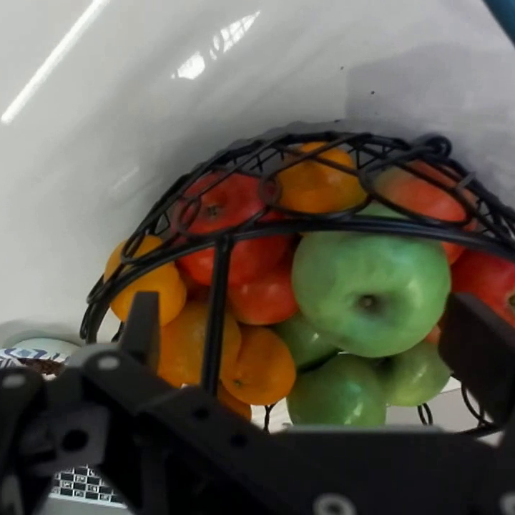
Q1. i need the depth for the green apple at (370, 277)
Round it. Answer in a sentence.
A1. The distance between the lens and the green apple at (370, 277) is 0.22 m.

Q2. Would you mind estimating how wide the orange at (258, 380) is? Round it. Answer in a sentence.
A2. The span of the orange at (258, 380) from edge to edge is 0.04 m.

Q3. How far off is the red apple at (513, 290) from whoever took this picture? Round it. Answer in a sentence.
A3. The distance from the camera to the red apple at (513, 290) comes out to 0.28 m.

